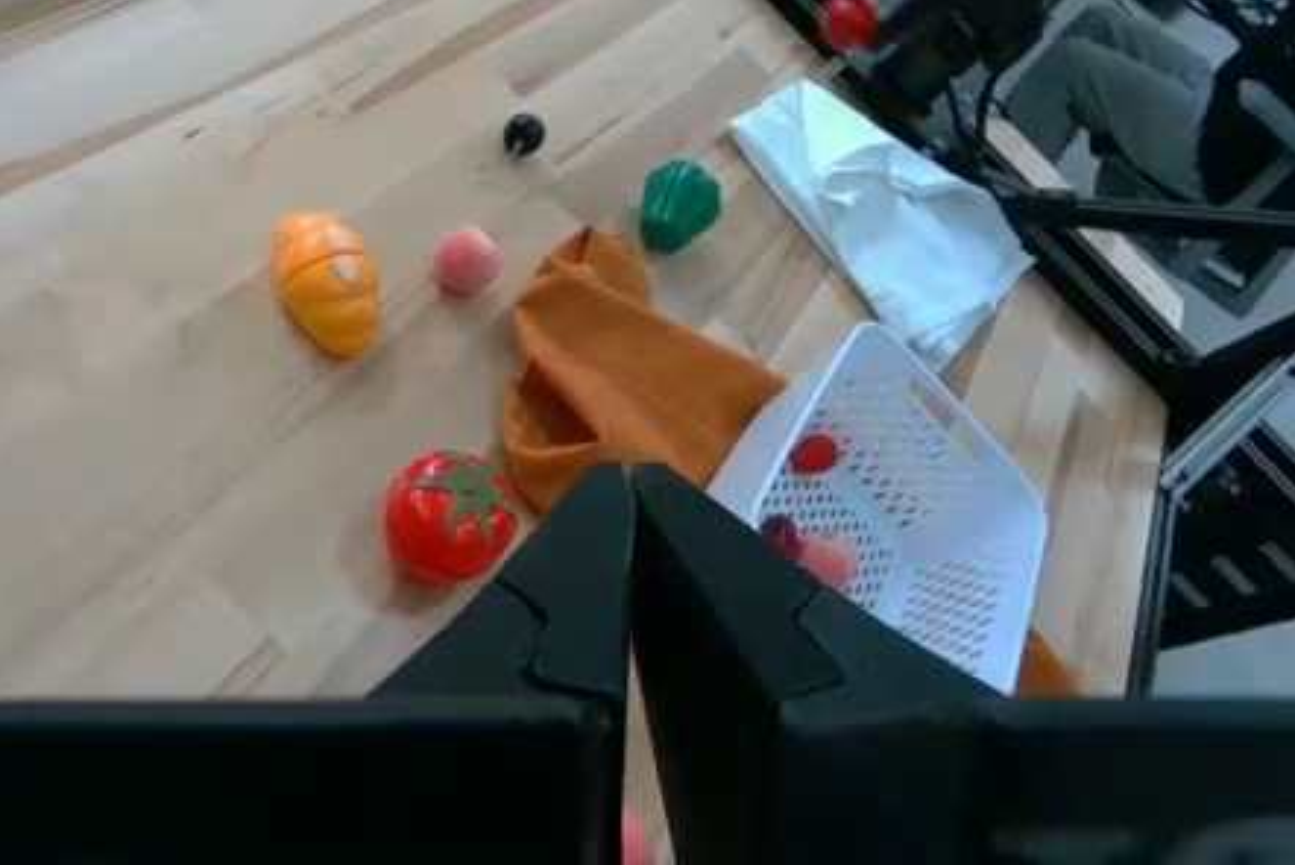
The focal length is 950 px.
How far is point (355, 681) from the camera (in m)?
0.37
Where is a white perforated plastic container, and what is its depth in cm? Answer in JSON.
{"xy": [924, 497], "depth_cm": 54.1}
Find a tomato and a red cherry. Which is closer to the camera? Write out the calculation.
Tomato: pixel (449, 508), depth ≈ 37.6 cm
Red cherry: pixel (821, 455), depth ≈ 53.7 cm
Depths: 37.6 < 53.7
Closer: tomato
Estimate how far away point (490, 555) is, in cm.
38.3
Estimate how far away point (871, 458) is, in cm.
54.5
